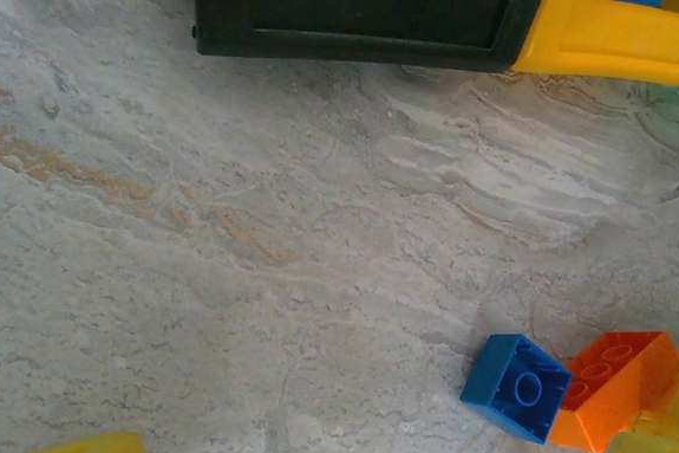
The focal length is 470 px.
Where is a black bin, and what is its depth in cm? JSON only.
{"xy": [454, 34], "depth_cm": 16.7}
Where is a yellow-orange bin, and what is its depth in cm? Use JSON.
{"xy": [672, 44], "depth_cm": 20.9}
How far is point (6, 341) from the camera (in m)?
0.135
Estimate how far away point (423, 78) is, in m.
0.202
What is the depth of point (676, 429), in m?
0.173
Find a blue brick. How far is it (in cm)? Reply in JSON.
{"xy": [517, 384], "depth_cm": 18.6}
